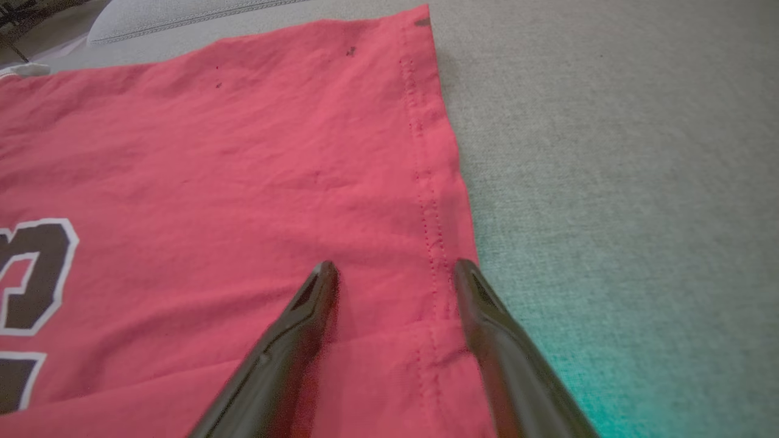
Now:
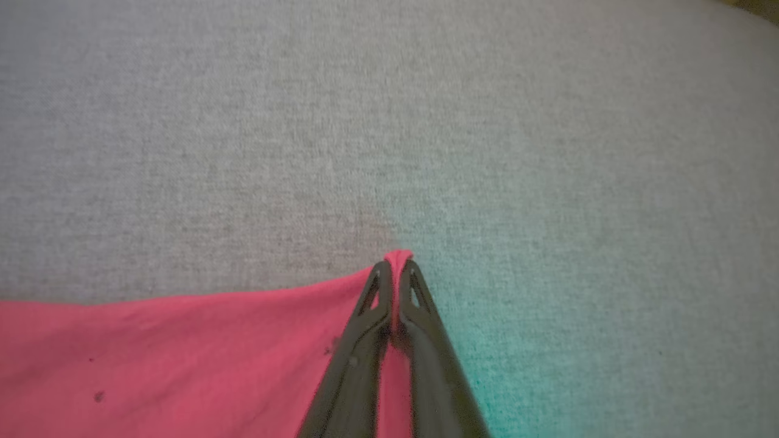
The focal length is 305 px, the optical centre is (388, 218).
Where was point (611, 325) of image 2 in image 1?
[551, 42]
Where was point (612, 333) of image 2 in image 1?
[553, 44]
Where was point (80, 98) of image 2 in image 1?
[218, 30]
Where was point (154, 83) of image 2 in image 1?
[258, 19]
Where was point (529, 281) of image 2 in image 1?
[484, 35]
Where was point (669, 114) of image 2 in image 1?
out of view
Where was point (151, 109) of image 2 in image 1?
[256, 25]
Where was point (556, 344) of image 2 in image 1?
[509, 51]
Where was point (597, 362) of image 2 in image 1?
[544, 54]
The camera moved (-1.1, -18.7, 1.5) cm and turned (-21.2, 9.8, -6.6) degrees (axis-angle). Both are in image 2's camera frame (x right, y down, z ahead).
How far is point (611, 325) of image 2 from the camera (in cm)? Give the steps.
Match in image 1: (551, 42)
Lens distortion: small
Without the rotation = (551, 42) rotated by (21.2, -9.8, 6.6) degrees = (560, -103)
Parallax in y = -103 - 325 = -428 px
Pixels from centre = -103 - 218 = -321 px
Depth = (focal length * move down - pixels from centre * move ahead) / parallax = (305 * (-18.7) - (-321) * 1.5) / (-428) = (-5703.5 - (-481.5)) / (-428) = -5222 / (-428) = 12.2 cm
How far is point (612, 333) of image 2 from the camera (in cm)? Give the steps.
Match in image 1: (553, 44)
Lens distortion: small
Without the rotation = (553, 44) rotated by (21.2, -9.8, 6.6) degrees = (561, -99)
Parallax in y = -99 - 333 = -432 px
Pixels from centre = -99 - 218 = -317 px
Depth = (focal length * move down - pixels from centre * move ahead) / parallax = (305 * (-18.7) - (-317) * 1.5) / (-432) = (-5703.5 - (-475.5)) / (-432) = -5228 / (-432) = 12.1 cm
